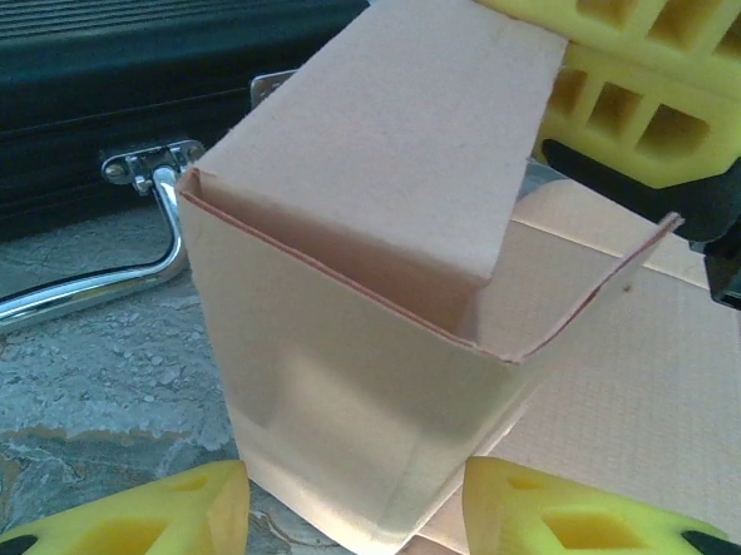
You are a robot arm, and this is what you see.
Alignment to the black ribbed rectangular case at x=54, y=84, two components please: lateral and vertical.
89 millimetres left, then 68 millimetres up
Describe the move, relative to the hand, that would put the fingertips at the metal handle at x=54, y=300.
96 millimetres left, then 4 millimetres up, then 72 millimetres forward
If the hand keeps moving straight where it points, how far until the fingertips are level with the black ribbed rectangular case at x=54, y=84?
88 millimetres
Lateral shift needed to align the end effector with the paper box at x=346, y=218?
1 millimetre left
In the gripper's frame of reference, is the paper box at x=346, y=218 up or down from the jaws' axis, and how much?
55 millimetres up
